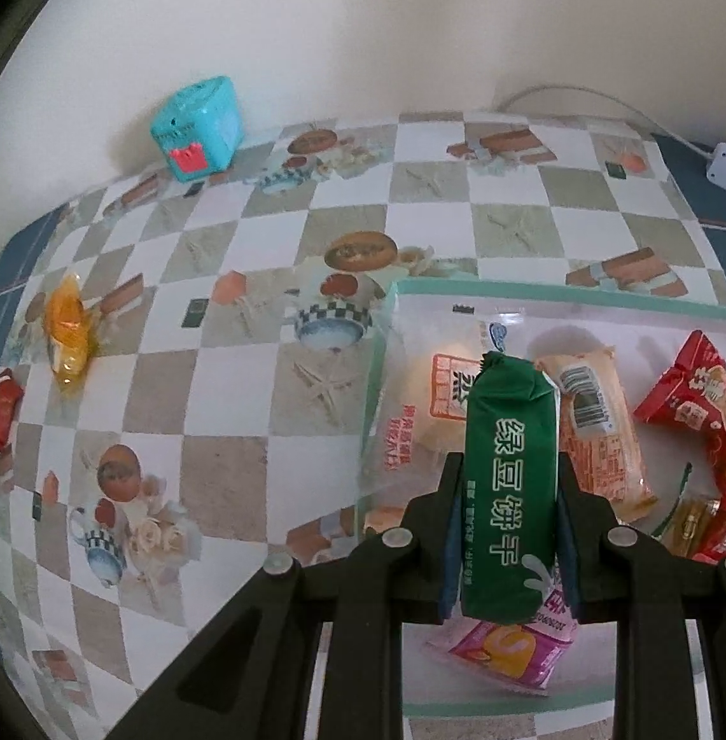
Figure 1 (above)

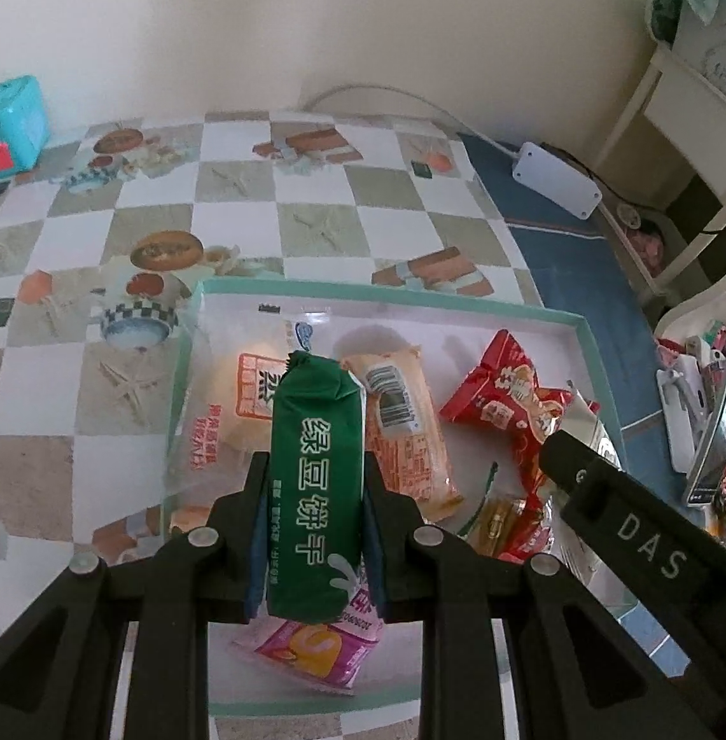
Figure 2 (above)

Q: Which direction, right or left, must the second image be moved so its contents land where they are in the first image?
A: right
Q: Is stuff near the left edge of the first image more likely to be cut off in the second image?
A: yes
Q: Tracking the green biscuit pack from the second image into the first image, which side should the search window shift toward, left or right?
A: right
